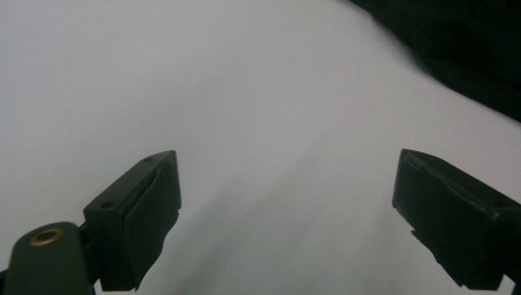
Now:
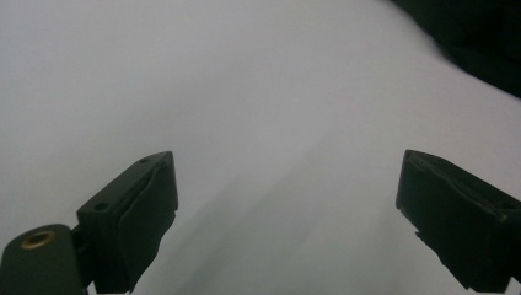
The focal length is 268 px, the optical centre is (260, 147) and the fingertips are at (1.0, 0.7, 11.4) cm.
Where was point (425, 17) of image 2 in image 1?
[402, 30]
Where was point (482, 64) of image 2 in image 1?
[458, 75]
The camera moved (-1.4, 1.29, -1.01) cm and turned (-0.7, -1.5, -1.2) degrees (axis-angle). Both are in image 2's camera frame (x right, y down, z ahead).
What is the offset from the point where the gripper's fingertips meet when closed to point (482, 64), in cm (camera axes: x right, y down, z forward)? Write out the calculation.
In image 1: (458, 75)
Lens distortion: small, but the parallax is too slight for a reliable depth
Depth by eye ≈ 19.6 cm
Right of the camera ≈ 16.4 cm
Down from the camera ≈ -6.2 cm
Offset = (right, down, depth) - fingertips = (16.4, -6.2, 19.6) - (1.0, 0.7, 11.4) = (15.4, -6.9, 8.2) cm
If I closed now, would that point be between the fingertips? no
